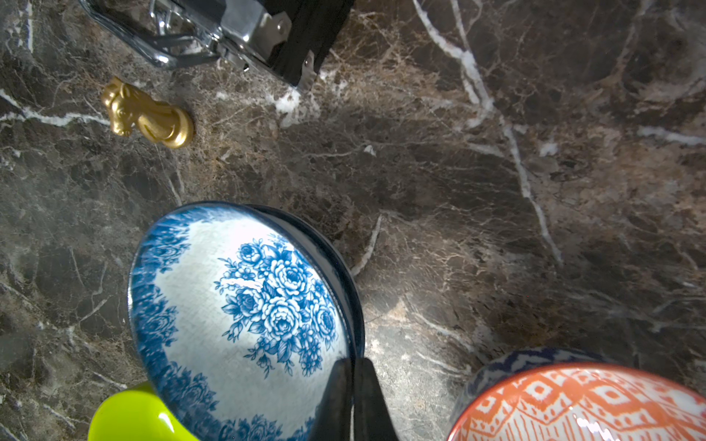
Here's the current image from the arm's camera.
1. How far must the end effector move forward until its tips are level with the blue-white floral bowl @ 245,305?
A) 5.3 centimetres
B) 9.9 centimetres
A)
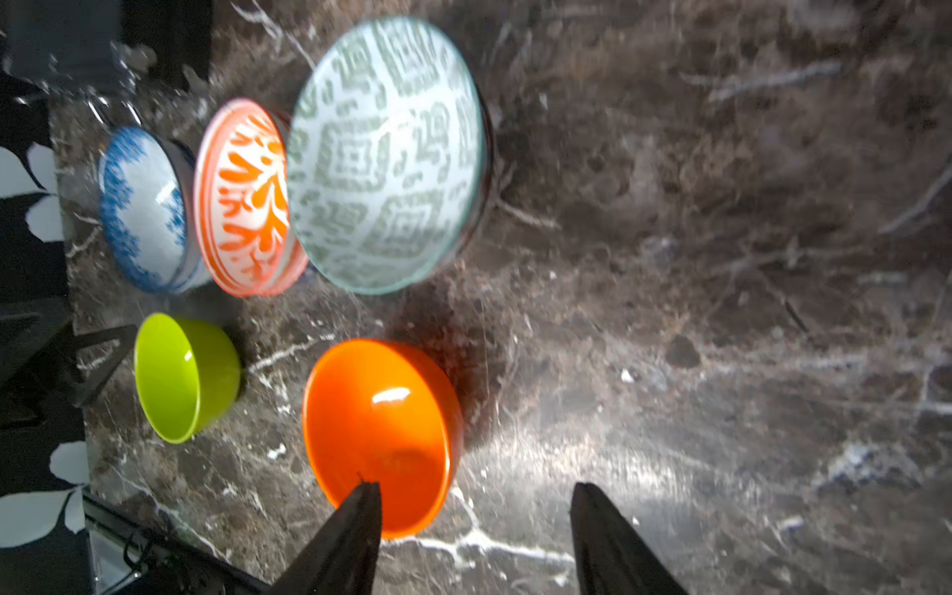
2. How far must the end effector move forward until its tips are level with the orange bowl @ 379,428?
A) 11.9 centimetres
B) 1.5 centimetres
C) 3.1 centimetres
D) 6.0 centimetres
A)
